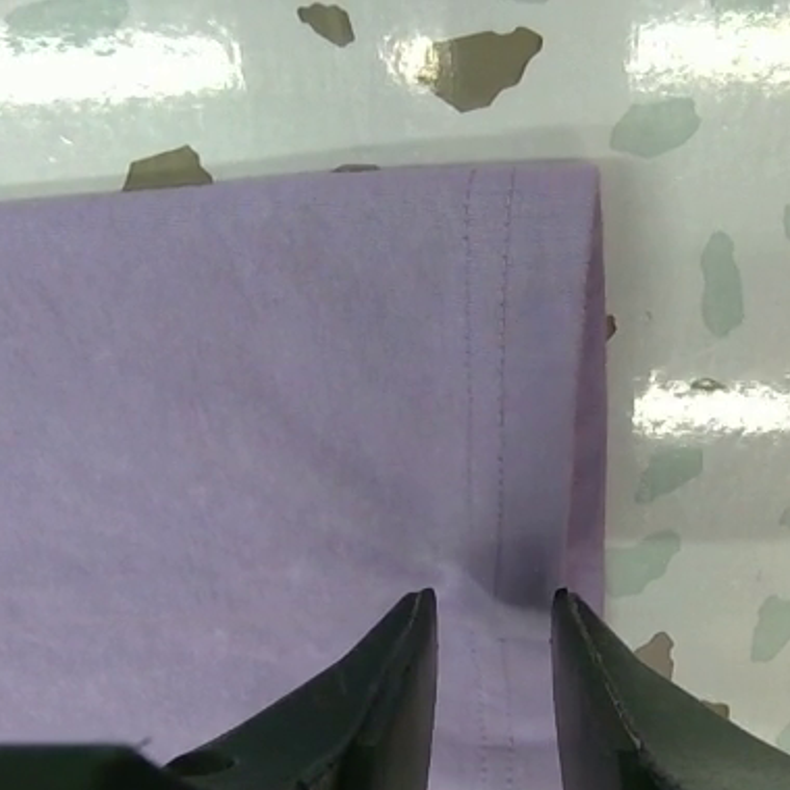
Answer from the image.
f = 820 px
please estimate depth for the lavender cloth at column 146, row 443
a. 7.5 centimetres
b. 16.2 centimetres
b.
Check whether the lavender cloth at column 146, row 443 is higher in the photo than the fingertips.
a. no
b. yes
b.
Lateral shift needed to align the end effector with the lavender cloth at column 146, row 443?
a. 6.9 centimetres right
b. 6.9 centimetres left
b.
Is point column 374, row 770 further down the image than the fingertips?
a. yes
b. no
a.
